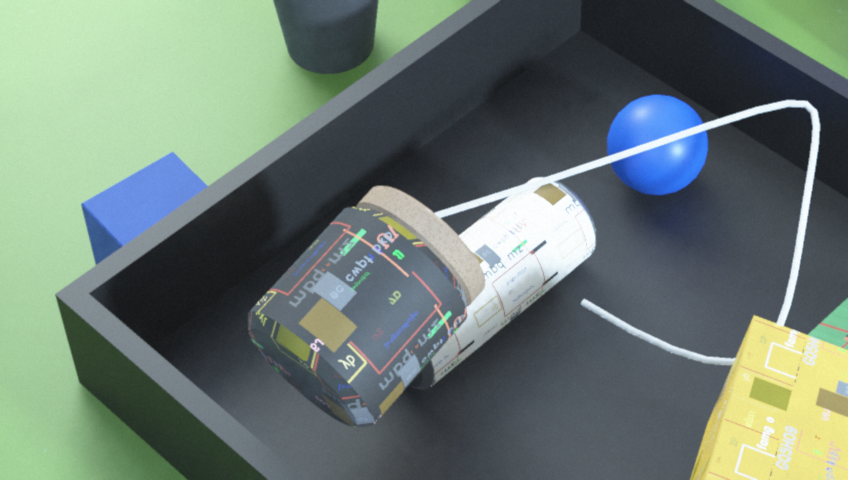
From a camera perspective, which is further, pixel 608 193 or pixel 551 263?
pixel 608 193

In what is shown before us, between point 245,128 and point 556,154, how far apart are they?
0.188 metres

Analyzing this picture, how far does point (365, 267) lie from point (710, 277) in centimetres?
24.3

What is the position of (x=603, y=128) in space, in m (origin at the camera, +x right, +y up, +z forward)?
(0.107, 0.066, 1.143)

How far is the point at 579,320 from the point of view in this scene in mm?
1048

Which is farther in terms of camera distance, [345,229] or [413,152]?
[413,152]

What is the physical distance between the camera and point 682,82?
1.154 m

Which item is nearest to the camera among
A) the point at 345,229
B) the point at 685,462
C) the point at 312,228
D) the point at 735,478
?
the point at 735,478

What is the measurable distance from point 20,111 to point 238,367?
248 mm

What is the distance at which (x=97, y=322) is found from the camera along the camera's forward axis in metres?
0.965

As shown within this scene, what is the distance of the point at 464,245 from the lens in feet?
3.037

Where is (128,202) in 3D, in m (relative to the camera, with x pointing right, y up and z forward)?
(-0.160, 0.020, 1.041)

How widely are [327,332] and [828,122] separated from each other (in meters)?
0.342

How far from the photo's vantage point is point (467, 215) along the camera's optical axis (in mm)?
1101

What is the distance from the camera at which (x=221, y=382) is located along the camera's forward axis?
3.372 ft

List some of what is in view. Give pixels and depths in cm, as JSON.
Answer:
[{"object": "jar", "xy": [367, 306], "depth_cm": 90.3}]

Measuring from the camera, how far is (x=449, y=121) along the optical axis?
1.144 meters

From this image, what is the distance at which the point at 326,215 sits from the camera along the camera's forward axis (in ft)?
3.613
